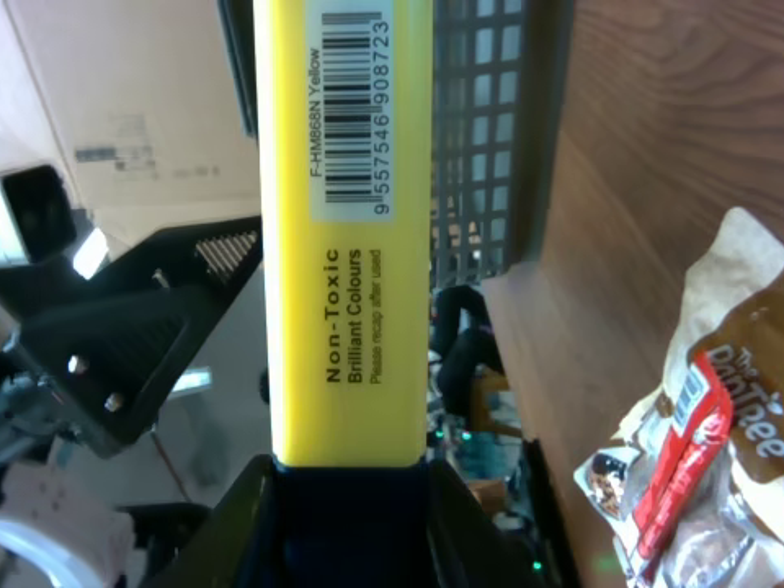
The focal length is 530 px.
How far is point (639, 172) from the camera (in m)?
0.34
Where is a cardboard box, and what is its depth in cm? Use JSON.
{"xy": [87, 80], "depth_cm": 78.0}
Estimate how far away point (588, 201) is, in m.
0.43
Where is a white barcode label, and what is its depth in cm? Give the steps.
Position in the image: (366, 136)
Endpoints: (308, 111), (393, 110)
Apparent size = √((393 − 308)² + (111 − 110)²) = 85 px
True size ≈ 1.2 cm
Distance from the camera = focal length × true size / apparent size = 530 × 1.2 / 85 = 7.5 cm
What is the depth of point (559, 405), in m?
0.53
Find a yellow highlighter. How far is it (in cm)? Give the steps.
Position in the image: (343, 49)
Endpoints: (263, 233), (428, 233)
Apparent size = 428 − 263 = 165 px
True size ≈ 2.5 cm
Distance from the camera = focal length × true size / apparent size = 530 × 2.5 / 165 = 8.0 cm
